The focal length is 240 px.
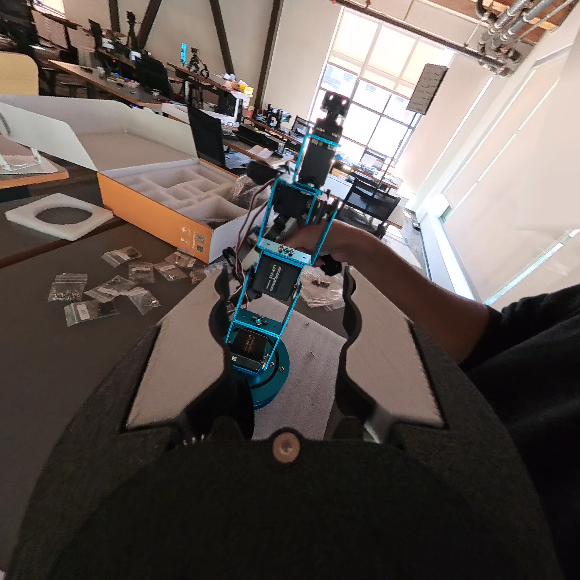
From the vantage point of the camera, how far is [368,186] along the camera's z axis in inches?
83.95

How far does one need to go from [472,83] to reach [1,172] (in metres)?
6.725

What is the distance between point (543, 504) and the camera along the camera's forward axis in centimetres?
20.0

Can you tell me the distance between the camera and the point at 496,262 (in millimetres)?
2359

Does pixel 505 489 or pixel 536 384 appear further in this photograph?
pixel 536 384

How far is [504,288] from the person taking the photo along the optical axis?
2081mm

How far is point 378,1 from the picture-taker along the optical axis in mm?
4309

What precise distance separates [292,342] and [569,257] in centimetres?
227.8

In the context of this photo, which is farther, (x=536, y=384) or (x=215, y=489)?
(x=536, y=384)

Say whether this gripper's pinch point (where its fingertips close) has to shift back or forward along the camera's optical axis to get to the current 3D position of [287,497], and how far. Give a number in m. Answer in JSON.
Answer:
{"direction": "back", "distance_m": 0.108}

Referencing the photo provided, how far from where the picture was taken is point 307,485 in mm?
46

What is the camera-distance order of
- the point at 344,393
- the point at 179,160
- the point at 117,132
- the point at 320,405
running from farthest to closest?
1. the point at 117,132
2. the point at 179,160
3. the point at 320,405
4. the point at 344,393

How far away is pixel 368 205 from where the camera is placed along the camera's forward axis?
231.0 centimetres

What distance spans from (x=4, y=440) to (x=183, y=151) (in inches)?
31.24

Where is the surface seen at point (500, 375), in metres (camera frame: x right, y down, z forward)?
(0.268, 0.109, 0.310)

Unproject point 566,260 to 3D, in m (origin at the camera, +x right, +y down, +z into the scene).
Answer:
(1.901, -0.202, 1.671)

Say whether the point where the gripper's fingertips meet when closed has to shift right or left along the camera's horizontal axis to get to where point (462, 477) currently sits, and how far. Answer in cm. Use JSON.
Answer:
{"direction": "right", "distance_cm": 3.6}

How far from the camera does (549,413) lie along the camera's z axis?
0.789ft

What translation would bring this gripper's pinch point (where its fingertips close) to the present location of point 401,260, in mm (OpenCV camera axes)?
(175, -31, 230)

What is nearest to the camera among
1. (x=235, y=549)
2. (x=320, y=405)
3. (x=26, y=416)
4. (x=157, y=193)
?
(x=235, y=549)

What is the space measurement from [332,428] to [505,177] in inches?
156.77

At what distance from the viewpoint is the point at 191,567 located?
0.038 metres

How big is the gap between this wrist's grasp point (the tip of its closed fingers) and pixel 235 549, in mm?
127

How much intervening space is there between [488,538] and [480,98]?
22.473 feet

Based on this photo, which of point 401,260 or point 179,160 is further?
point 179,160

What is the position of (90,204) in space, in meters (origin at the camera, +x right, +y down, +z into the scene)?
(-0.439, -0.188, 0.537)

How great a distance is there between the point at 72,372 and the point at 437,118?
6.760 metres
